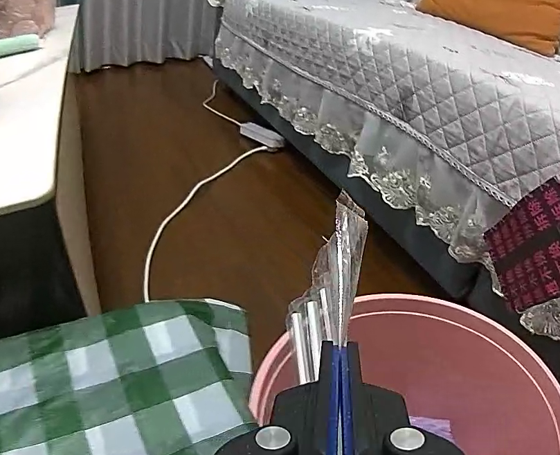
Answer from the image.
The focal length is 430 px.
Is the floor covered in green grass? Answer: No, it's a brown floor.
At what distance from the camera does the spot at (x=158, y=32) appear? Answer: 186.6 cm
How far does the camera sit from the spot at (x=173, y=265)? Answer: 78.4 cm
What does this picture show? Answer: A gripper holds clear plastic packaging over a pink bin in a living space, with a green-and-white checked surface nearby and a quilted grey cover with lace trim on the furniture behind.
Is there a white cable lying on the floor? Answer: Yes, a white cable runs across the brown floor.
